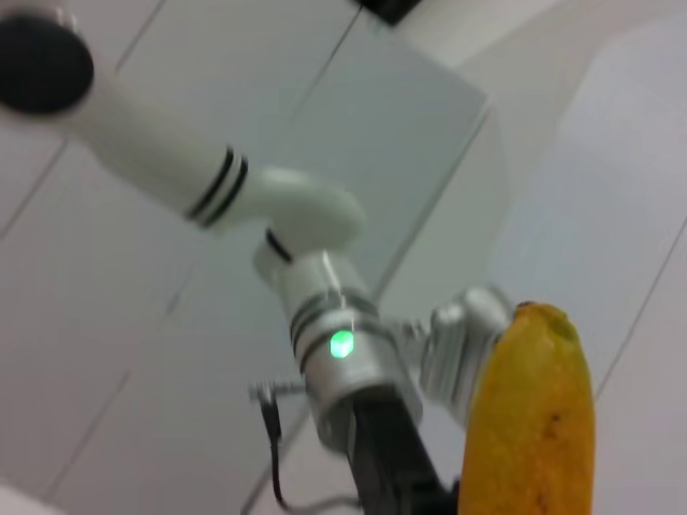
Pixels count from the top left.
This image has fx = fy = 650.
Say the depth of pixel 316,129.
I'd say 1166mm.
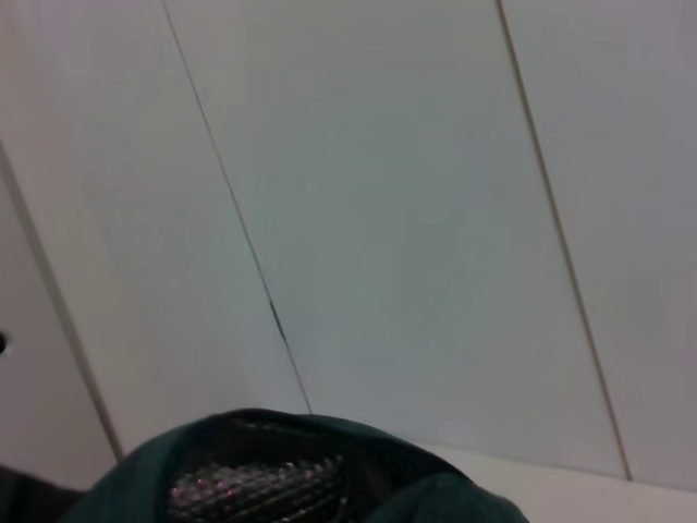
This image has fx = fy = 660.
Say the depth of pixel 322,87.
I'd say 517mm.
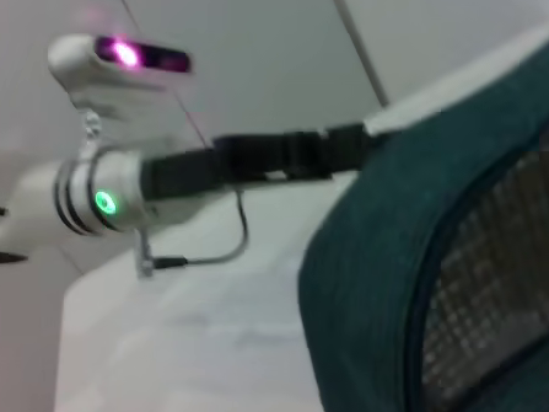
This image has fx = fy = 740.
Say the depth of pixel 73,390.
I'd say 580mm.
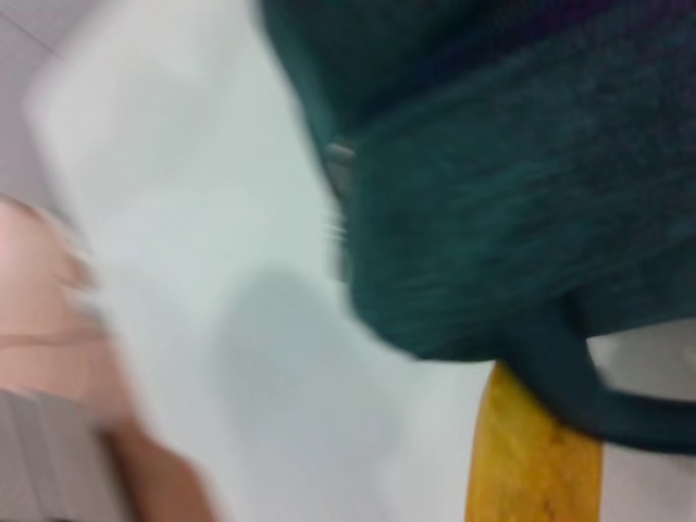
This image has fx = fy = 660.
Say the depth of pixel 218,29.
I'd say 527mm.
